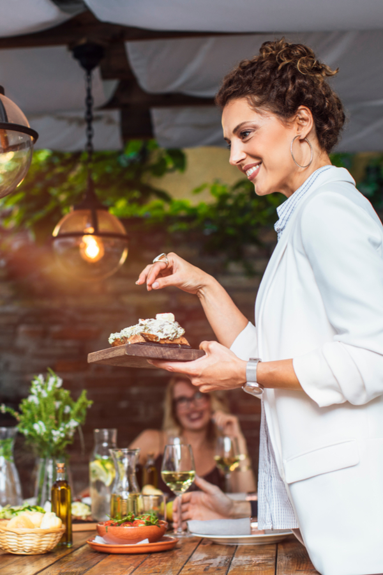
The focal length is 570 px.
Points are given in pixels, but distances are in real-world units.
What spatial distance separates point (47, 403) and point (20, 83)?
4.68 feet

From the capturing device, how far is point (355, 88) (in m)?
2.31

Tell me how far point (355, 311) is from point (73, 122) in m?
2.24

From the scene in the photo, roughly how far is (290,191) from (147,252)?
233cm

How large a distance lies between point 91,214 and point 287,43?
3.98ft

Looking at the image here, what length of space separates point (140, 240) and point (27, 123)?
2139mm

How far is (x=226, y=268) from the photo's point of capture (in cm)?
346

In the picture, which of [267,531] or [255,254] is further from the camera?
[255,254]

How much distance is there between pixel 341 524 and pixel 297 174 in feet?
2.16

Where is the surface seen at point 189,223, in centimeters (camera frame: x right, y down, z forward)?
(-1, -40, 354)

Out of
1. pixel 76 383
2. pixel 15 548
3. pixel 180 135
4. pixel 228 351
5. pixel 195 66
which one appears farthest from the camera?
pixel 76 383

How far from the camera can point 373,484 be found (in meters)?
0.92

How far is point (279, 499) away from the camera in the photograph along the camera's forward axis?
3.63ft

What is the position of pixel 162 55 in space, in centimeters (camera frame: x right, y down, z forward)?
(-11, -91, 222)

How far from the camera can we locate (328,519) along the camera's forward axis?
93cm

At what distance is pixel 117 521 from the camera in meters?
1.35

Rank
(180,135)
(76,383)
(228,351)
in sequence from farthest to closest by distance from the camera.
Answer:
(76,383), (180,135), (228,351)

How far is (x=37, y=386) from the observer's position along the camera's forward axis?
71.6 inches

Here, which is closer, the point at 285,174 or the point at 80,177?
the point at 285,174

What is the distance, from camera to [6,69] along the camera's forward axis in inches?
92.1

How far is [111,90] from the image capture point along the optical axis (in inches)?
102

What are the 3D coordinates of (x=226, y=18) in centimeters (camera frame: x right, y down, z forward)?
(11, -81, 170)
